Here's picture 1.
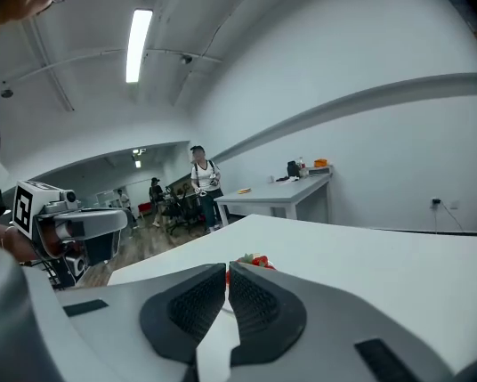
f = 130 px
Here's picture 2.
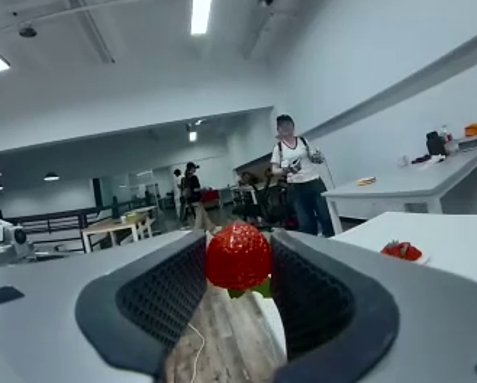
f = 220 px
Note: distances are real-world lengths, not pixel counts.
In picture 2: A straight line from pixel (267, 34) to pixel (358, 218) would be 10.1 feet long.
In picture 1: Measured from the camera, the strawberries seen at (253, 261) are 0.8 feet away.
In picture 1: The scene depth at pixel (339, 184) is 4.4 feet.
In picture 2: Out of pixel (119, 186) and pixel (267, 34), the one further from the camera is pixel (119, 186).
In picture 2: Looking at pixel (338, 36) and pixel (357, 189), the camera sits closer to pixel (357, 189).
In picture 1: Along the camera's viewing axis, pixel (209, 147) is 9.4 feet out.
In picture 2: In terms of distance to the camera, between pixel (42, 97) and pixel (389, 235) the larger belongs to pixel (42, 97).
